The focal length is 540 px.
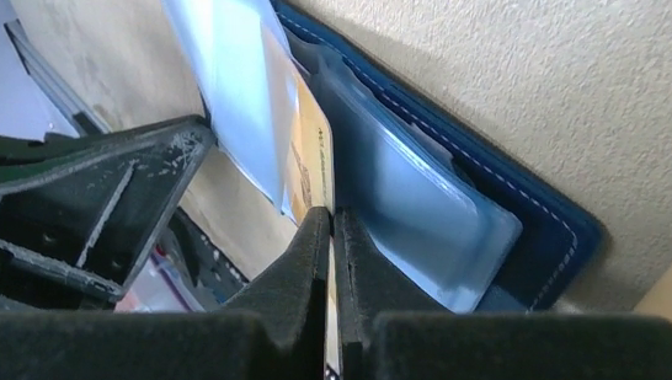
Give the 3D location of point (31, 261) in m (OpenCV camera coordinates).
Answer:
(-0.124, 0.029, 0.218)

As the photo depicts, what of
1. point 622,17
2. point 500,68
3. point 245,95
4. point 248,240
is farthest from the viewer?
point 248,240

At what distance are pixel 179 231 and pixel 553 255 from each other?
32.8cm

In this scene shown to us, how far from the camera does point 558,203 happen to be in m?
0.109

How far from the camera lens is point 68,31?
384 millimetres

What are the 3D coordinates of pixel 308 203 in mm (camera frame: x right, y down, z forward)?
(-8, 4, 155)

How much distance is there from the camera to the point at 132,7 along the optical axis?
10.01 inches

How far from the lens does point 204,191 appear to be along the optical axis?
1.039ft

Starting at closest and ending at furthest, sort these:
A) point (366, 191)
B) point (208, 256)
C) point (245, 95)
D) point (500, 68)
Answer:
1. point (500, 68)
2. point (366, 191)
3. point (245, 95)
4. point (208, 256)

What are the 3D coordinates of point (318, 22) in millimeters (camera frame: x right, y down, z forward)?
(-5, -46, 144)

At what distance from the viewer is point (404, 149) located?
4.66 inches

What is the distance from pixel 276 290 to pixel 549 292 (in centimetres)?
6.7

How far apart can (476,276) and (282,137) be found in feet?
0.238

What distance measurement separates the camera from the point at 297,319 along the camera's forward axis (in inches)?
2.90

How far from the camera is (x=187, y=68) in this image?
0.237 metres

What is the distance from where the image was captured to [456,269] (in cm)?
12.7

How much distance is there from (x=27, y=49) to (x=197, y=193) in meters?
0.386

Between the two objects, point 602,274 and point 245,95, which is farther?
point 245,95

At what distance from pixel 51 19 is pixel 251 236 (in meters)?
0.271

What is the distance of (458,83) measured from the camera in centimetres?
11.6

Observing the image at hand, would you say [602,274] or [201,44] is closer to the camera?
[602,274]

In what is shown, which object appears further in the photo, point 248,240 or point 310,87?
point 248,240

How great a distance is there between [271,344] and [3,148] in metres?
0.238
